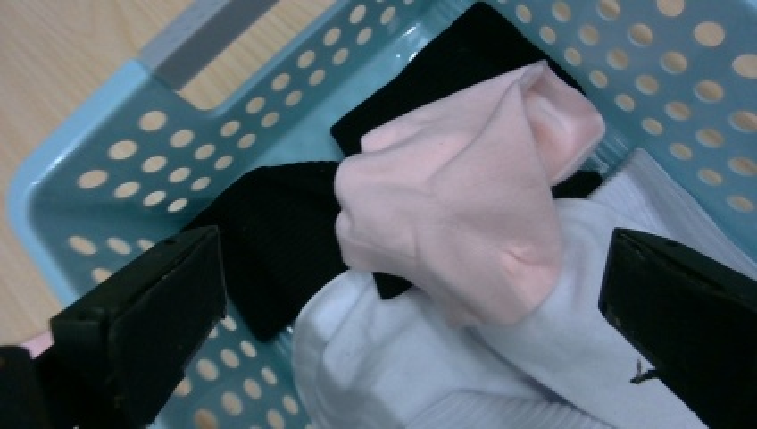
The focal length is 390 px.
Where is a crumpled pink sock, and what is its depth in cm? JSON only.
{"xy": [465, 204], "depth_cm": 14.2}
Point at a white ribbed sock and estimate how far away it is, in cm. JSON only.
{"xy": [420, 367], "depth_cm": 17.4}
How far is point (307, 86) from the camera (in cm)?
18.4
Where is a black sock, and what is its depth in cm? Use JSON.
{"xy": [277, 235], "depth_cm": 19.0}
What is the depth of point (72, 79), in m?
0.229
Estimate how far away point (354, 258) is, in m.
0.162
